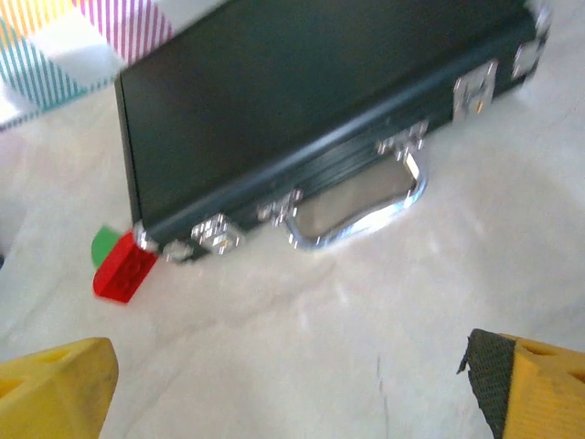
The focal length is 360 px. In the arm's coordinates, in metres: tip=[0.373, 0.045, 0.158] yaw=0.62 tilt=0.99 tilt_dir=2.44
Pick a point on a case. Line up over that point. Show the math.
Case: pixel (302, 119)
Going straight down, the gripper lands at: (380, 385)
Error right in the image ≈ -0.021 m
Error up in the image ≈ 0.155 m
Image right, in the arm's axes = (cos(yaw), sin(yaw)) = (cos(0.62), sin(0.62)) = (0.814, 0.581)
Image up, in the arm's axes = (-sin(yaw), cos(yaw)) = (-0.581, 0.814)
Move = error right * image right + error up * image up = -0.021 * (0.814, 0.581) + 0.155 * (-0.581, 0.814) = (-0.107, 0.114) m
New position = tip + move = (0.373, 0.045) + (-0.107, 0.114) = (0.266, 0.159) m
Length of the move = sqrt((-0.107)^2 + 0.114^2) = 0.156 m
Already lined up (within 0.02 m)? 0.156 >= 0.02, so no
